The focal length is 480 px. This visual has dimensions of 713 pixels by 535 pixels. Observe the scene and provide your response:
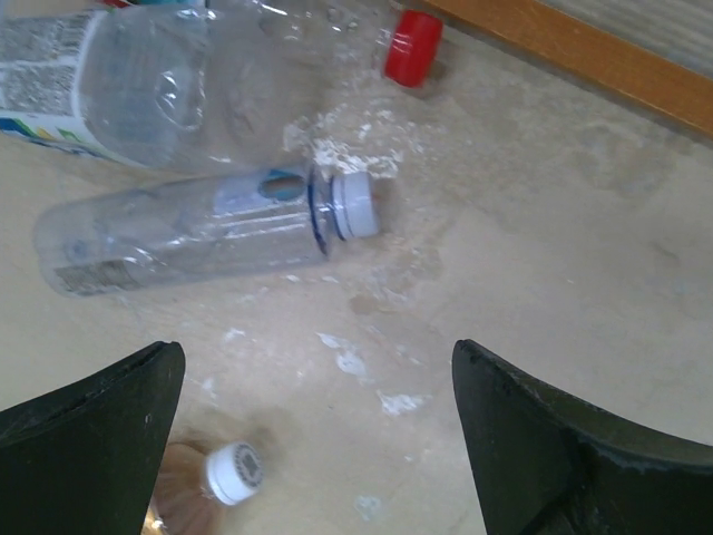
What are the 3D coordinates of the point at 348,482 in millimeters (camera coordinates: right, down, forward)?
(-5, 131, 291)

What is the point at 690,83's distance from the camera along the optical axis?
0.220 m

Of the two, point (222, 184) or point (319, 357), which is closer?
point (222, 184)

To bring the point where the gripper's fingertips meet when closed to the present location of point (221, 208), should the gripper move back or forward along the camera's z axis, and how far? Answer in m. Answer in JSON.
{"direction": "forward", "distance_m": 0.094}

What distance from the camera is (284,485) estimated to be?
0.298 m

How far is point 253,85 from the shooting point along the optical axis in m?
0.218

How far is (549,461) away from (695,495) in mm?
34

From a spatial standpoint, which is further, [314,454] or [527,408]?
[314,454]

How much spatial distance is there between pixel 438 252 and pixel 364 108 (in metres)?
0.089

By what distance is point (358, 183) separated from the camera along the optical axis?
0.230 meters

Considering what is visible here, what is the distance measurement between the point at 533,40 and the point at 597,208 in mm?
91

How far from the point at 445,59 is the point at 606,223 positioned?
121 mm

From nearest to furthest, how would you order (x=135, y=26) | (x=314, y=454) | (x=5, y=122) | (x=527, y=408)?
(x=527, y=408), (x=135, y=26), (x=5, y=122), (x=314, y=454)

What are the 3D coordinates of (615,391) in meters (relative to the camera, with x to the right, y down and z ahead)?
(0.141, 0.068, 0.263)

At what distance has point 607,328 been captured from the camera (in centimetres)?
26.0

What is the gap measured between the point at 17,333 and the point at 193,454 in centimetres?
15.1

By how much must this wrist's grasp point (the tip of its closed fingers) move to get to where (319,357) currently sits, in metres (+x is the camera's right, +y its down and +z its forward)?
(-0.010, 0.028, 0.137)

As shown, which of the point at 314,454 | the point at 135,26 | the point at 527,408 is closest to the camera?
the point at 527,408

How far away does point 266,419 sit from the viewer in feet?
0.965

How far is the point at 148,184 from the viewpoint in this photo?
0.286m

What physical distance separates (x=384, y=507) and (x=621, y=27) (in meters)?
0.292

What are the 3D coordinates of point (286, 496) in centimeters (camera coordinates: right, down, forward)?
(-4.4, 14.4, 29.8)

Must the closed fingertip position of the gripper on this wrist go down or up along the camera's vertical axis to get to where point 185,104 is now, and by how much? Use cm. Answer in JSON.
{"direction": "up", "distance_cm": 9.6}

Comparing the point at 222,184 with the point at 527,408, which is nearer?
the point at 527,408

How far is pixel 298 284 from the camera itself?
28.1cm

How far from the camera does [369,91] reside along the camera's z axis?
0.263 metres

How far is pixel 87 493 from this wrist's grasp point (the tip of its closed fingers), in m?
0.073
